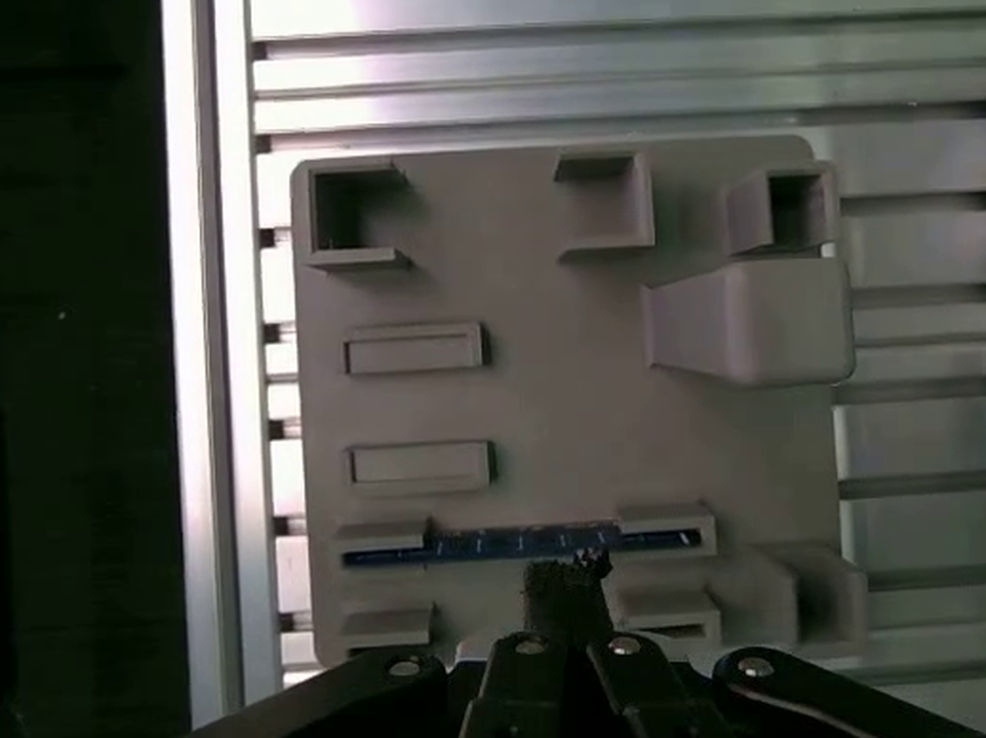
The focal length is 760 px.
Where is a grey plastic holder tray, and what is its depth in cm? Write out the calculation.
Pixel: (499, 373)
Opposite edges: (303, 418), (828, 393)
Size in pixels = √((828 - 303)² + (418 - 393)²) = 526 px
Physical size ≈ 21.6 cm
Depth = focal length · physical size / size in pixels = 760 · 21.6 / 526 = 31.2 cm
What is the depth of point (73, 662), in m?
1.104
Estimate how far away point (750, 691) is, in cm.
10.2
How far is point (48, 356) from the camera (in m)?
1.120
